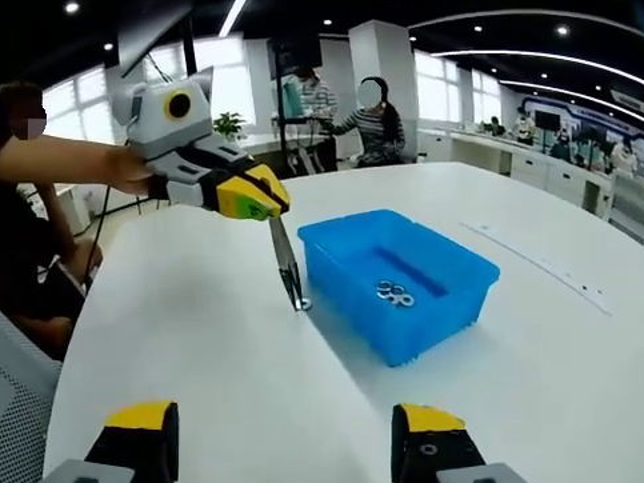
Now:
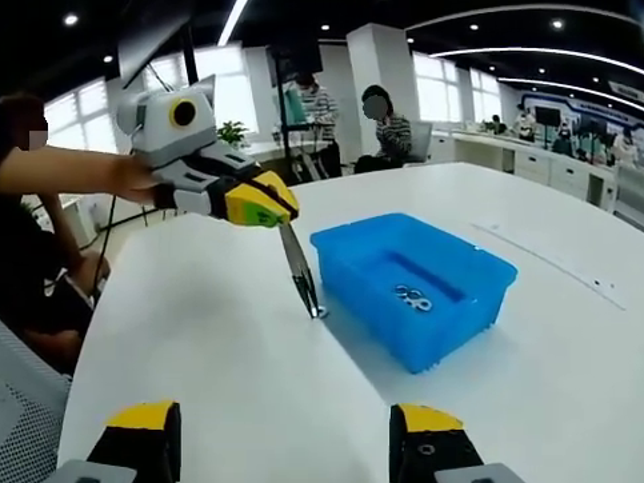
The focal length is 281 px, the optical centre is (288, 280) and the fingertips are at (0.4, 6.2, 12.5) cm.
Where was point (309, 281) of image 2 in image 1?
[295, 274]
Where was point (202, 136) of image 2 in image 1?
[196, 128]
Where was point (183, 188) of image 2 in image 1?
[176, 180]
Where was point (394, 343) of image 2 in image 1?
[374, 337]
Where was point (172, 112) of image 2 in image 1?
[167, 104]
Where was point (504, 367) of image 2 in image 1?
[487, 364]
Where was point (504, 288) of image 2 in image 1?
[487, 287]
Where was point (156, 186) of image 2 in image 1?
[150, 177]
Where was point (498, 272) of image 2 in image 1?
[480, 271]
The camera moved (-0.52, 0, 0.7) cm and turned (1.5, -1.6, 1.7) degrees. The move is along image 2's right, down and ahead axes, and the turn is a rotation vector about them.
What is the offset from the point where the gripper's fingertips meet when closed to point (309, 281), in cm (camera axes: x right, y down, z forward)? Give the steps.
In image 1: (295, 274)
Lens distortion: small
Without the rotation = (295, 274) rotated by (-1.5, 1.6, -1.7) degrees = (303, 281)
Shift in x = 303 - 309 = -6 px, too small to triangulate
Depth ≈ 22.7 cm
Right of the camera = (x - centre x) · depth / focal length = (309 - 288) · 22.7 / 281 = 1.7 cm
Down from the camera = (y - centre y) · depth / focal length = (281 - 280) · 22.7 / 281 = 0.1 cm
From the fingertips = (right, down, depth) - fingertips = (1.7, 0.1, 22.7) - (0.4, 6.2, 12.5) = (1.3, -6.1, 10.2) cm
Is that point where the fingertips would close? no
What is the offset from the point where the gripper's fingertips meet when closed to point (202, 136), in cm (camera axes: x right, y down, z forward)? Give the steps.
In image 1: (196, 128)
Lens distortion: too large to triangulate
Depth ≈ 23.2 cm
Right of the camera ≈ -8.2 cm
Down from the camera ≈ -13.5 cm
From the fingertips = (right, down, depth) - fingertips = (-8.2, -13.5, 23.2) - (0.4, 6.2, 12.5) = (-8.6, -19.7, 10.7) cm
Is that point where the fingertips would close? no
